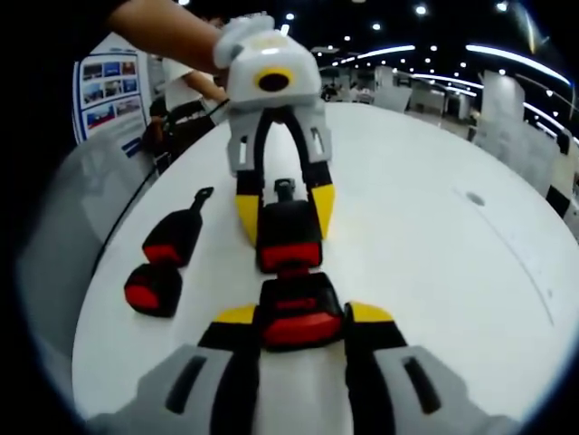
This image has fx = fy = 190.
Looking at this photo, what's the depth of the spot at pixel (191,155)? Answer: 46 cm.
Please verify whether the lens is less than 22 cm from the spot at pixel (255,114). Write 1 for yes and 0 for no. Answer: 1
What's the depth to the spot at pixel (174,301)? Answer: 12 cm.
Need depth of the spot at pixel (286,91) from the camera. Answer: 10 cm.
